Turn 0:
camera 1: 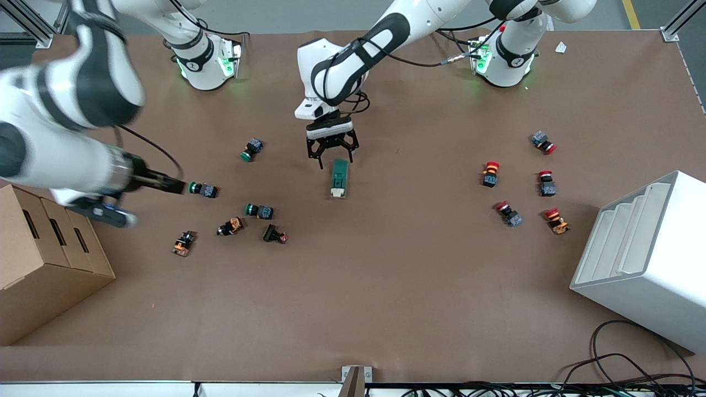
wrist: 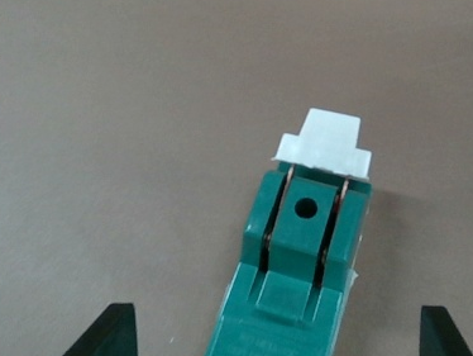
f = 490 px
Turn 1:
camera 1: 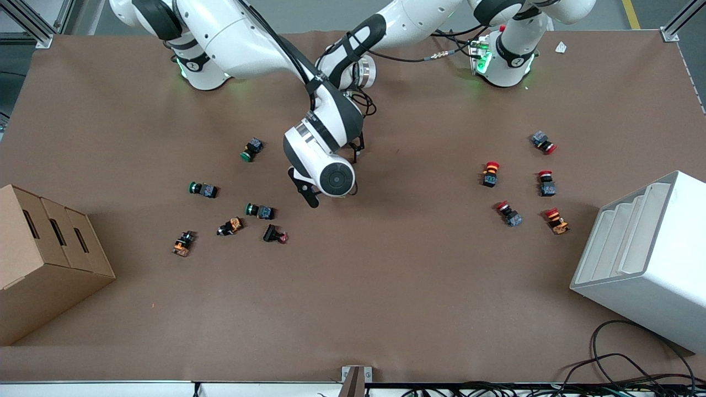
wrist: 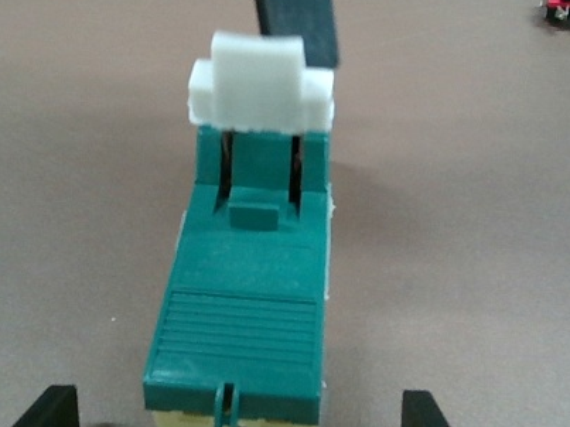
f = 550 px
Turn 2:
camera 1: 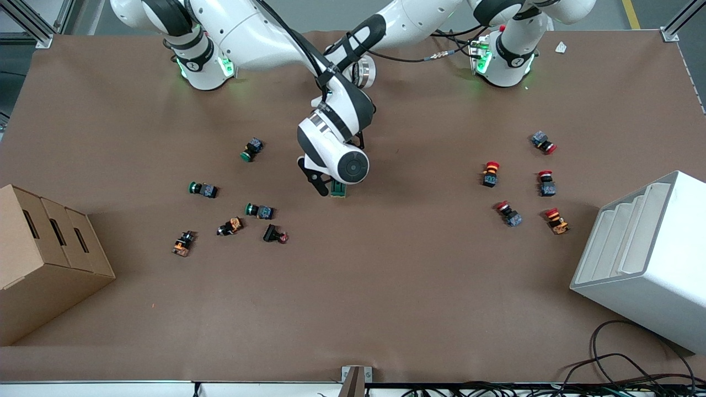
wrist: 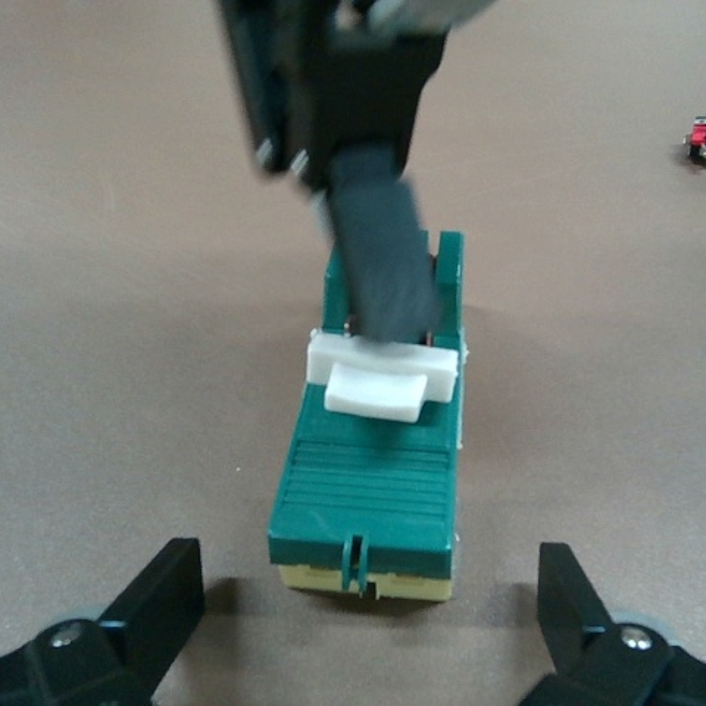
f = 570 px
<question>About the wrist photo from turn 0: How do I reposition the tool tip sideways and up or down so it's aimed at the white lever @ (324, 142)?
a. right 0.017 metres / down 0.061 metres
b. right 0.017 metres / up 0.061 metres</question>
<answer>b.</answer>
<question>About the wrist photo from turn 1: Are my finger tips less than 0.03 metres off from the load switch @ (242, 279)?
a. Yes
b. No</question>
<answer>b.</answer>
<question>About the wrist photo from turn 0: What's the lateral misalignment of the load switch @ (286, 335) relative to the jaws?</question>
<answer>right 0.002 metres</answer>
